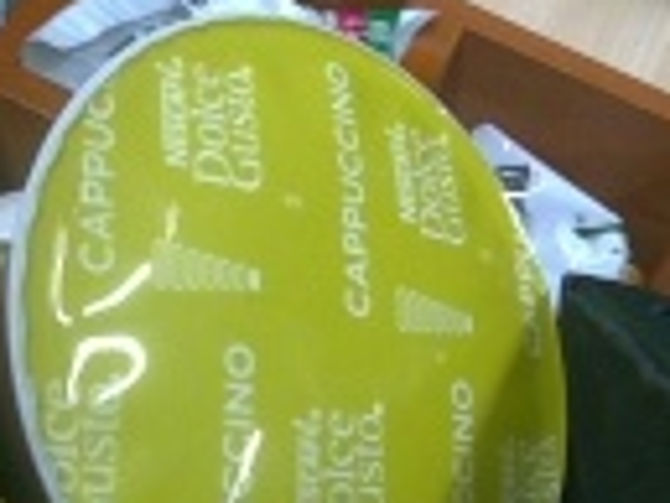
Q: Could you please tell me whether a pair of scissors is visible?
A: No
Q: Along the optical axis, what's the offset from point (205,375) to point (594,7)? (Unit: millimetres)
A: 228 mm
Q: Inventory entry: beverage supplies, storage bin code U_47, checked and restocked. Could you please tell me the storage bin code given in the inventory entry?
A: The storage bin code is U_47.
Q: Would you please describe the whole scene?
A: A round, glossy yellow-green lid printed with white Nescafé Dolce Gusto and Cappuccino lettering fills most of the view. Behind it are parts of a brown wooden box with some mostly white packets, and a dark object sits at the right.
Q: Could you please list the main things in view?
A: Green-lidded coffee capsule, brown wooden box, white packets, dark object
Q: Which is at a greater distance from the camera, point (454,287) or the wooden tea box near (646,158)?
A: The wooden tea box near (646,158)
